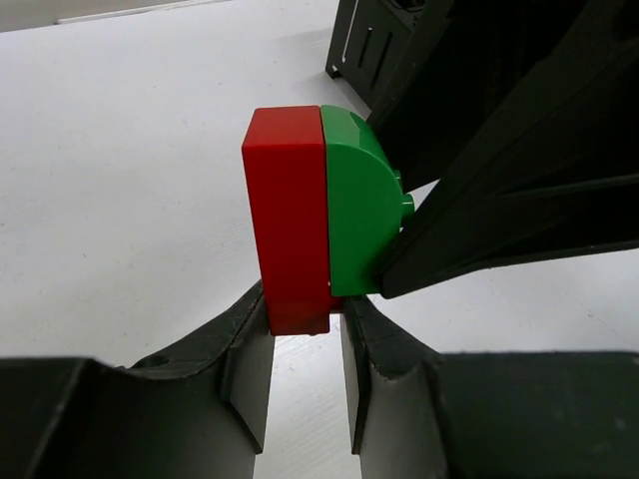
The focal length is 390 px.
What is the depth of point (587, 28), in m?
0.078
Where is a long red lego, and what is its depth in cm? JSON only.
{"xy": [283, 149], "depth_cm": 9.2}
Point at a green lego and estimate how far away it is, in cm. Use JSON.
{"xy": [369, 205], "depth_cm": 10.3}
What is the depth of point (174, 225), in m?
0.375
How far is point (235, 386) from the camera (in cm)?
8.1
